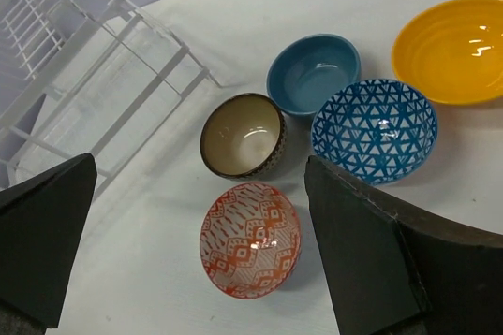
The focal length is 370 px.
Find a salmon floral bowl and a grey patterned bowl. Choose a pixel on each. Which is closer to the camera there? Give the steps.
Salmon floral bowl: at (250, 240), depth ≈ 42.6 cm
Grey patterned bowl: at (244, 135), depth ≈ 49.5 cm
Depths: 42.6 < 49.5
Closer to the camera: salmon floral bowl
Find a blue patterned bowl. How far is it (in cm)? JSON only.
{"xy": [375, 129], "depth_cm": 40.6}
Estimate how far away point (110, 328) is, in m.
0.48
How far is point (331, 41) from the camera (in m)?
0.46
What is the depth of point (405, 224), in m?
0.08
